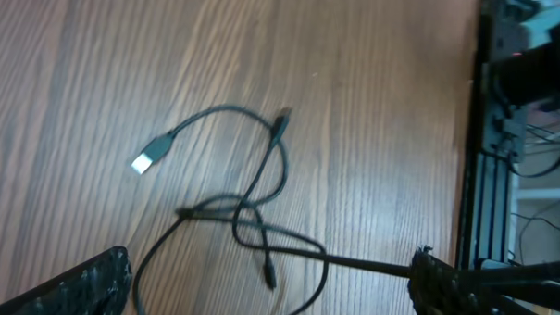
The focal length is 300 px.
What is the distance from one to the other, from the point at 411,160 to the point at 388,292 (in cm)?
15.6

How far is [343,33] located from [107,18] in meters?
0.259

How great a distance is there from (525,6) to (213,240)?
53.8 cm

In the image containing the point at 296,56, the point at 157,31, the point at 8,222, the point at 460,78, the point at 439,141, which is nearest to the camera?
the point at 8,222

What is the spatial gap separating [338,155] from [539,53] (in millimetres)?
246

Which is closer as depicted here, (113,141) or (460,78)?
(113,141)

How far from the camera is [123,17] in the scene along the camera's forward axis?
293mm

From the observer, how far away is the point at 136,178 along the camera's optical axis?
277 mm

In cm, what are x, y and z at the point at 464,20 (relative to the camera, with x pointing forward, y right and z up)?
(43.4, 26.6, 19.7)

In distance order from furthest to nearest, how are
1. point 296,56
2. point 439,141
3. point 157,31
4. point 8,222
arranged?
point 439,141, point 296,56, point 157,31, point 8,222

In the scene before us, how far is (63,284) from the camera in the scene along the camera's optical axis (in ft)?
0.221

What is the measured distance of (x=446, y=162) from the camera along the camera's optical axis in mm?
387

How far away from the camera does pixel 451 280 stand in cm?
7.6

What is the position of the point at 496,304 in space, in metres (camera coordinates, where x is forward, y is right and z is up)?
(0.064, 0.046, -0.031)

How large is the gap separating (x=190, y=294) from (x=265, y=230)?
0.091m

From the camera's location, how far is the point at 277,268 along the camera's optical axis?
0.304 m

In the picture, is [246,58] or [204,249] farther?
[246,58]

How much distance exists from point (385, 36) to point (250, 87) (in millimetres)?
196

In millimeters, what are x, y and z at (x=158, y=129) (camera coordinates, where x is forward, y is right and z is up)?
(288, -117, 27)

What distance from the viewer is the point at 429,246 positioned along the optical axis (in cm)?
36.1

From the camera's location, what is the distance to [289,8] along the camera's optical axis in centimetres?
35.0

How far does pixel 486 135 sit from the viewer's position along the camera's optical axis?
380 millimetres

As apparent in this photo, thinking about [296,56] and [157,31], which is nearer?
[157,31]
